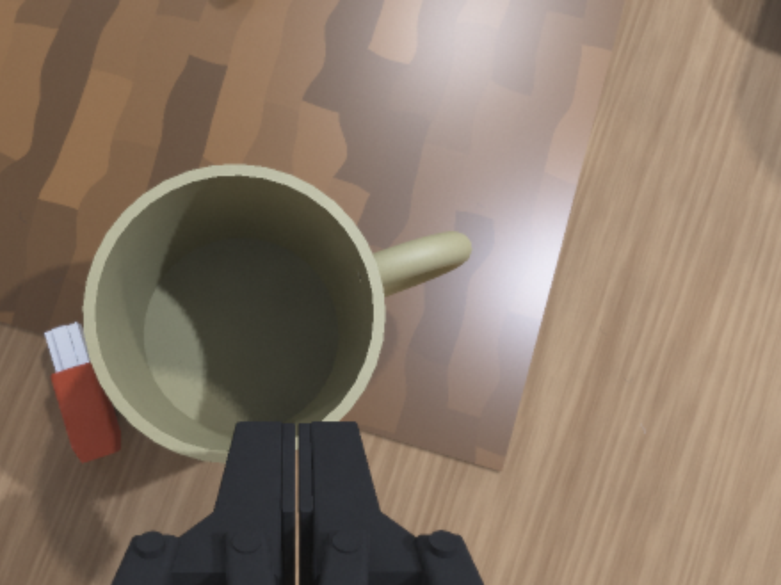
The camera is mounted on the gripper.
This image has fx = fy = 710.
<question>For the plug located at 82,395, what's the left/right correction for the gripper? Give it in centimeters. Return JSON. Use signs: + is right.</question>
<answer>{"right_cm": -7.3}</answer>
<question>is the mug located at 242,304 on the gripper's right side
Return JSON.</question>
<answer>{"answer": false}</answer>
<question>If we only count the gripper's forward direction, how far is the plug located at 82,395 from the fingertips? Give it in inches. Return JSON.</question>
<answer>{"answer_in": 3.3}</answer>
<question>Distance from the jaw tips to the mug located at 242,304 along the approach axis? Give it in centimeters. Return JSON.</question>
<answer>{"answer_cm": 11.4}</answer>
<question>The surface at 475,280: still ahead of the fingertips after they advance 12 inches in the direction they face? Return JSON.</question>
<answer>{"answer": false}</answer>
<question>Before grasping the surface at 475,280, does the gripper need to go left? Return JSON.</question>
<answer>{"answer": false}</answer>
